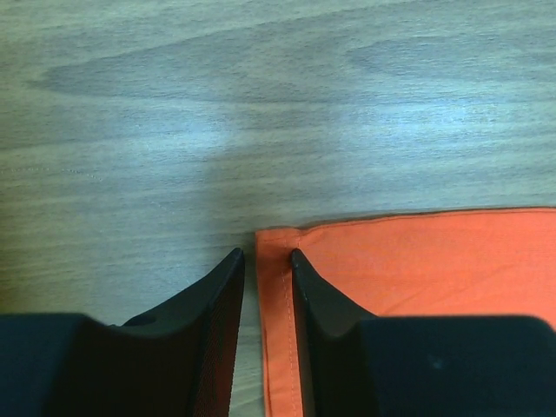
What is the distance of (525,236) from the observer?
161 mm

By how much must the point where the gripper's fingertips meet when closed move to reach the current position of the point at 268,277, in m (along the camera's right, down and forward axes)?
(0.001, 0.011, 0.007)

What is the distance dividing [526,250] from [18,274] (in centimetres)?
23.6

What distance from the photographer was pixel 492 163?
0.15 metres

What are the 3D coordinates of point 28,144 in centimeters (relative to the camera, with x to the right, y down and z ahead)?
(-10.1, -2.7, 13.5)

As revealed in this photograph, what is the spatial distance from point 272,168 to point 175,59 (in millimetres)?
56

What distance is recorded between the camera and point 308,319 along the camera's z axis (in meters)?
0.07

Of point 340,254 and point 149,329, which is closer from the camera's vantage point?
point 149,329

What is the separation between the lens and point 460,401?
2.9 cm

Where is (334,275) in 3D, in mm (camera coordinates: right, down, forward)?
(25, 29, 159)

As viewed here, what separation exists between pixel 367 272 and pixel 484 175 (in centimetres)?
6.8

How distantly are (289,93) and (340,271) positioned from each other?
0.269 feet

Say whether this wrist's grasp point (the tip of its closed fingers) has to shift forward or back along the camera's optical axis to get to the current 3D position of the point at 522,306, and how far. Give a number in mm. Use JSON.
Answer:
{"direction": "forward", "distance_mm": 22}

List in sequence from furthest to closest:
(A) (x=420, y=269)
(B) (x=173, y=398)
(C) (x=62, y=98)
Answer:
(A) (x=420, y=269) > (C) (x=62, y=98) > (B) (x=173, y=398)

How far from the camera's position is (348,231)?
0.503ft

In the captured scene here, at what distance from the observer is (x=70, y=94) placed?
0.429 feet

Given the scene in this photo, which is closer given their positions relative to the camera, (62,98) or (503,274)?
(62,98)

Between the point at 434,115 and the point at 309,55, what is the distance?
0.192 feet

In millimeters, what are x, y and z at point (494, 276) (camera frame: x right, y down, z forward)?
(105, 31, 165)

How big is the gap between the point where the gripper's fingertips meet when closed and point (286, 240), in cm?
1.1

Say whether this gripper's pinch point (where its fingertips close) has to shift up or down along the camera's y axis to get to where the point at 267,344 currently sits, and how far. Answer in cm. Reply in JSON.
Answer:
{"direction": "down", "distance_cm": 4.6}

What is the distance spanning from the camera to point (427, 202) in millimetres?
153

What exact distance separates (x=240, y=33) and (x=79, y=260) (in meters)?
0.12

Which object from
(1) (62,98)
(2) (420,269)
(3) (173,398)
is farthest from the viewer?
(2) (420,269)

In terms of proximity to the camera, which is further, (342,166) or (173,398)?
(342,166)

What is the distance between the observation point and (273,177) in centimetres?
14.5

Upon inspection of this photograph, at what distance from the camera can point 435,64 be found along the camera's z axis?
0.14 m
